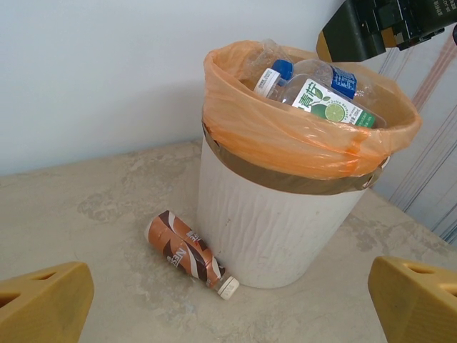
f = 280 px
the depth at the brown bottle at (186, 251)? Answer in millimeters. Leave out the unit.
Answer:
409
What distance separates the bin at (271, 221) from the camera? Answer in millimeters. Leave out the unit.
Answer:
337
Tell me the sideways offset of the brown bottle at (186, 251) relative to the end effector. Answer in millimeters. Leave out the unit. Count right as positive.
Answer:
-60
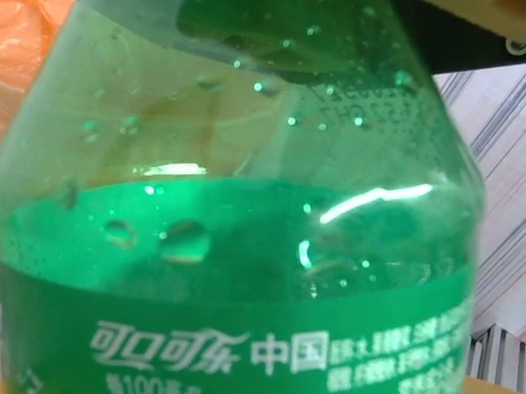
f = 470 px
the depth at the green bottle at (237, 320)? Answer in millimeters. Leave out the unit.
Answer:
44
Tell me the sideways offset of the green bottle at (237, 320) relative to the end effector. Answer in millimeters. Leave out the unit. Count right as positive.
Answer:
1
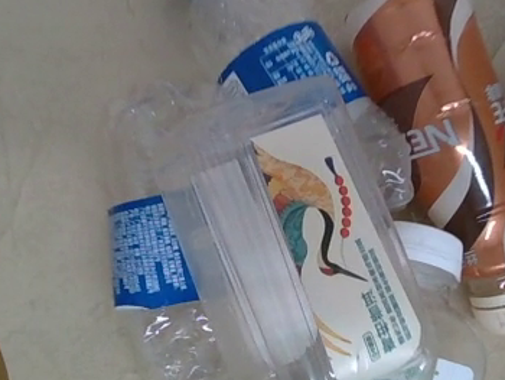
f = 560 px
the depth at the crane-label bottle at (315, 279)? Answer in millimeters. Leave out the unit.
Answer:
155
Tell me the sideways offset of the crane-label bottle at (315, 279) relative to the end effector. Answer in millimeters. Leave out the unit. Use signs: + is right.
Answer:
10
